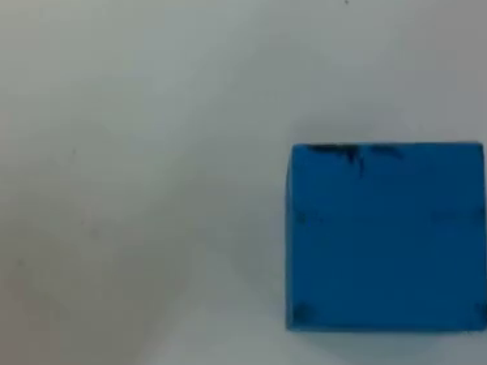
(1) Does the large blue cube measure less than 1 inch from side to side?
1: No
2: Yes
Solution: 1
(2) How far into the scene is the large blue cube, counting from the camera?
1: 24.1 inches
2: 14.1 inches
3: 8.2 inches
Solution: 3
